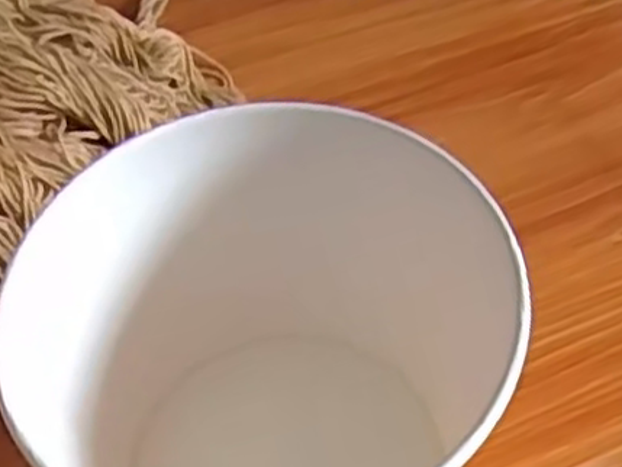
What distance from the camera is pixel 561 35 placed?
559mm

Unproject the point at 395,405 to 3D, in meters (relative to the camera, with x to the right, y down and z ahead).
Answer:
(0.037, 0.076, 0.406)

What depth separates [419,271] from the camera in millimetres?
379

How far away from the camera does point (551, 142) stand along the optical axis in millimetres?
507

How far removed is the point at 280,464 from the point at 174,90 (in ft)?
0.736

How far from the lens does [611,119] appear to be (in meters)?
0.510

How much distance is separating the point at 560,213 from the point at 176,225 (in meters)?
0.215

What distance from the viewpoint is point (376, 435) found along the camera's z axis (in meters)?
0.408

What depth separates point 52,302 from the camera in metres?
0.315

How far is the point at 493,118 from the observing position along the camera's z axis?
1.723 ft

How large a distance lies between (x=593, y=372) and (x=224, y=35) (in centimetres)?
30.2

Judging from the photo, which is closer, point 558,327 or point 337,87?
point 558,327

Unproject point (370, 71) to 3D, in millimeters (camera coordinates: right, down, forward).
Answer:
(36, -95, 554)

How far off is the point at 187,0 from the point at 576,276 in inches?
11.85

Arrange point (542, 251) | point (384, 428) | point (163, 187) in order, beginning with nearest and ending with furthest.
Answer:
point (163, 187) < point (384, 428) < point (542, 251)

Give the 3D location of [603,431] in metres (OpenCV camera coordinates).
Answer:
(0.131, 0.088, 0.407)

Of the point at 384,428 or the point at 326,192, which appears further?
the point at 384,428

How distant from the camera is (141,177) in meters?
0.342

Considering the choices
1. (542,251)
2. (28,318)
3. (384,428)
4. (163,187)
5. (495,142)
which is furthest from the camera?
(495,142)

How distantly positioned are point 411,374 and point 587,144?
0.182m

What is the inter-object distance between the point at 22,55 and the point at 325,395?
22.8 centimetres

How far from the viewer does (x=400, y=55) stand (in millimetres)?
562
